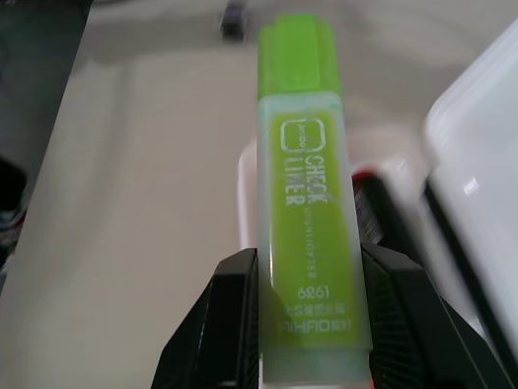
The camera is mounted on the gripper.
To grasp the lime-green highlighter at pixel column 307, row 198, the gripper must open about 1 inch.
